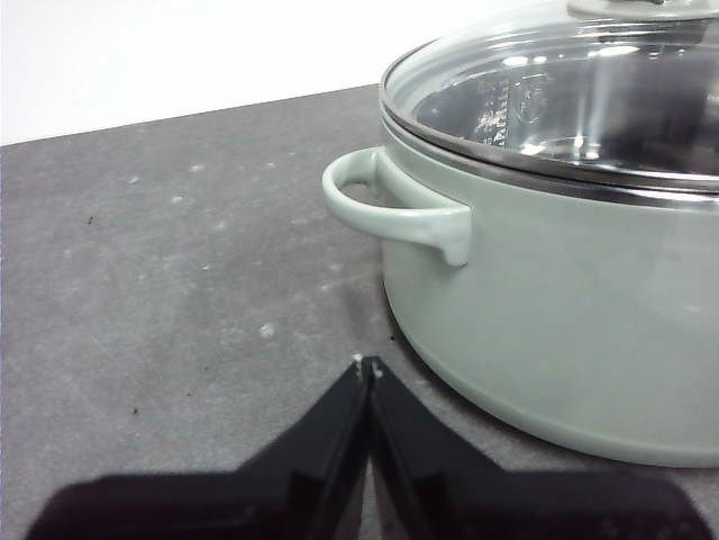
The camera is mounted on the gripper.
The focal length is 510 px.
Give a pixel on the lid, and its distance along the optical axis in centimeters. (562, 101), 33 centimeters
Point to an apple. This photo doesn't show any apple.
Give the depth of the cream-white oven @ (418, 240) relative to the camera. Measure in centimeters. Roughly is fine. I'd need a view that shows the cream-white oven, and this one doesn't.
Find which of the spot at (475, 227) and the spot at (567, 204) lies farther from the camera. The farther one is the spot at (475, 227).
